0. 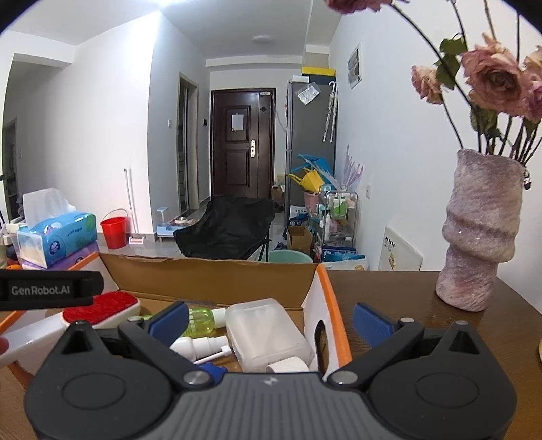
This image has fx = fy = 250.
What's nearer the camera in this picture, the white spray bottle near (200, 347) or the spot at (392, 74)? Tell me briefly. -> The white spray bottle near (200, 347) is closer.
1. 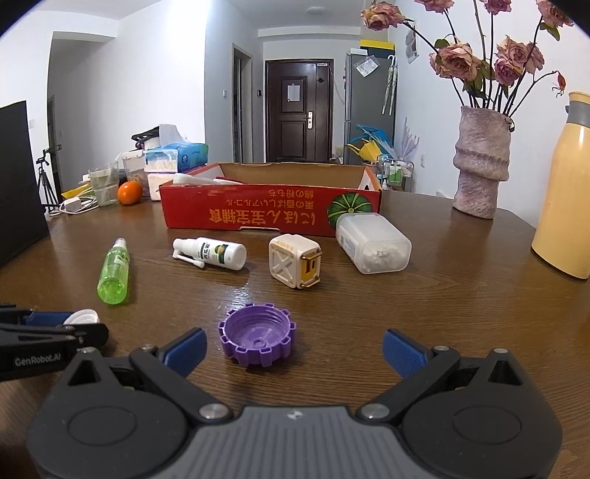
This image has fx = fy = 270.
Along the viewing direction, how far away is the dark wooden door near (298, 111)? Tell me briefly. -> Approximately 4.3 m.
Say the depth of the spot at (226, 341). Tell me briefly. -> Looks like 0.2 m.
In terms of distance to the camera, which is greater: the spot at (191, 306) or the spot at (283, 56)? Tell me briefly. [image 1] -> The spot at (283, 56).
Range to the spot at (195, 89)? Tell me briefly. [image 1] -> It's about 2.3 m away.
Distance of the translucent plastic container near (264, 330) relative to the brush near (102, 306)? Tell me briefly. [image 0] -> I get 0.2 m.
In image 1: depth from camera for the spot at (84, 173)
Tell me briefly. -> 3.0 m.
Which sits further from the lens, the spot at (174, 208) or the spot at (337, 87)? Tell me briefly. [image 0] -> The spot at (174, 208) is farther.
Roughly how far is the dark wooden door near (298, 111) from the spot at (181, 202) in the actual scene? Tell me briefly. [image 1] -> Just about 4.7 m.
